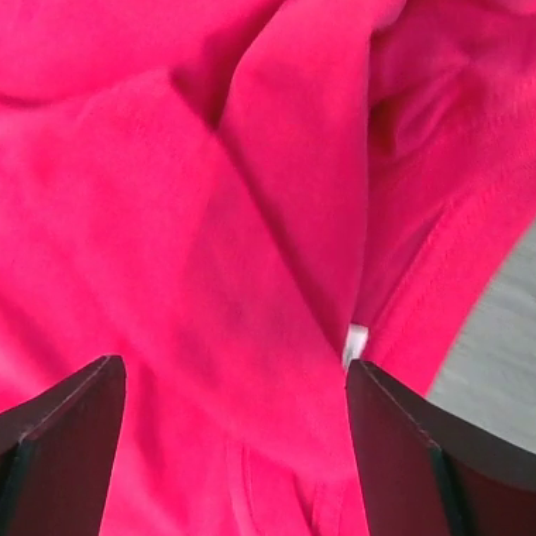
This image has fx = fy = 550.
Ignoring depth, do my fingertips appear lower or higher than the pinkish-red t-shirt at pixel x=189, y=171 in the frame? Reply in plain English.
The fingertips are lower in the frame.

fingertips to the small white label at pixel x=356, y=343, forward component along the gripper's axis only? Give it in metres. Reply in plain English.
The axial distance from the jaws to the small white label at pixel x=356, y=343 is 0.036m.

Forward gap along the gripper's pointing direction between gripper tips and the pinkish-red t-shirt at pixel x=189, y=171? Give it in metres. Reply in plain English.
In the pointing direction, the distance still to close between the jaws and the pinkish-red t-shirt at pixel x=189, y=171 is 0.064m.

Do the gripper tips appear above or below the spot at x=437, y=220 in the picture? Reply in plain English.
The gripper tips appear below the spot at x=437, y=220 in the picture.

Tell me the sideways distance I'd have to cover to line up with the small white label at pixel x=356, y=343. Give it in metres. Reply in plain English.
The side-to-side move that centers the gripper on the small white label at pixel x=356, y=343 is 0.043m right.

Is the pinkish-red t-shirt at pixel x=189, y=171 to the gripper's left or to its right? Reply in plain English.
Horizontally, the pinkish-red t-shirt at pixel x=189, y=171 is offset from the gripper to the left.

